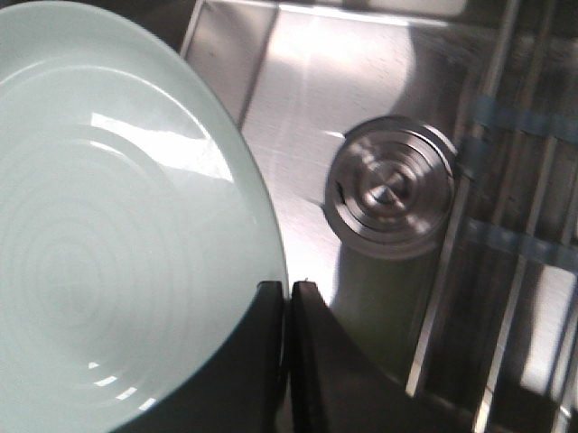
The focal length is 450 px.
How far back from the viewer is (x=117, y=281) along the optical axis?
0.171 meters

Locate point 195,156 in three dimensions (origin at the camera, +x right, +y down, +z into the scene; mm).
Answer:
(-34, -16, 159)

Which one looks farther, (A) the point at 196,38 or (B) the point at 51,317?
(A) the point at 196,38

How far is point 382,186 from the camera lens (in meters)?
0.421

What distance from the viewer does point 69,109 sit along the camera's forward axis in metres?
0.166

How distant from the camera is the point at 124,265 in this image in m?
0.170

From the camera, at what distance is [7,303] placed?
0.600 feet

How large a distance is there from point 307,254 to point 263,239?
0.299 metres

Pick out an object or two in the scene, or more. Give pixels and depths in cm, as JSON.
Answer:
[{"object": "plate", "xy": [108, 226], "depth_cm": 17.2}]

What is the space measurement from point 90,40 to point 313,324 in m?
0.124

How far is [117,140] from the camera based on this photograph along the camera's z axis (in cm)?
16.8

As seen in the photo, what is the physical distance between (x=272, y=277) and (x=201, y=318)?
0.036 metres

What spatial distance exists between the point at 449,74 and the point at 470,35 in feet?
0.121

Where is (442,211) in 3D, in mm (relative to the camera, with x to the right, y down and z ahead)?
(131, 9, 394)

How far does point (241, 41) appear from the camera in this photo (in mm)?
508

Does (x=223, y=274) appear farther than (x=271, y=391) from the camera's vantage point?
Yes

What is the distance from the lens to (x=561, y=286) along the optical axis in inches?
13.66
